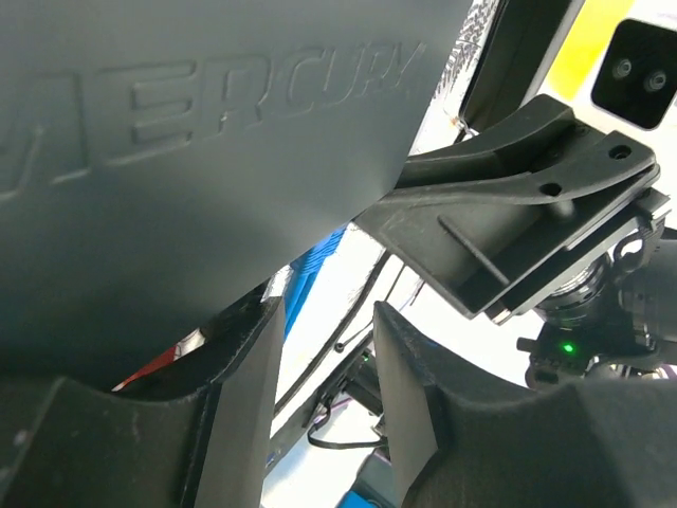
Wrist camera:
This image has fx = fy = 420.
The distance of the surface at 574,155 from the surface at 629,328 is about 13.5 cm.
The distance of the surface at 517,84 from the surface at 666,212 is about 12.8 cm.
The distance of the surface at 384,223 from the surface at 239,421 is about 10.0 cm.
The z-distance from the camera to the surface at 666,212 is 17.0 cm.
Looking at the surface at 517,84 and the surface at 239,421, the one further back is the surface at 517,84.
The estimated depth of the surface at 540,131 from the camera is 18.8 cm.
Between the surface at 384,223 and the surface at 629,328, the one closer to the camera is the surface at 384,223.
